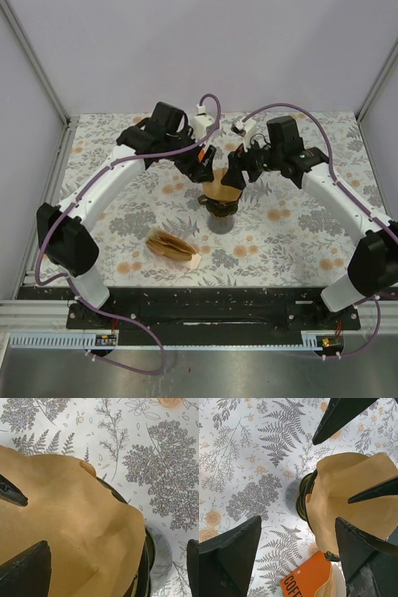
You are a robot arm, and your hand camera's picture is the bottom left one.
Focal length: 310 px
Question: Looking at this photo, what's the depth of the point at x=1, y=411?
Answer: It's roughly 0.450 m from the lens.

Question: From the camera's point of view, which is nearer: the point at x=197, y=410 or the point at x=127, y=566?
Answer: The point at x=127, y=566 is closer to the camera.

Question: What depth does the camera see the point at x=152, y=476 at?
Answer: It's 0.365 m away.

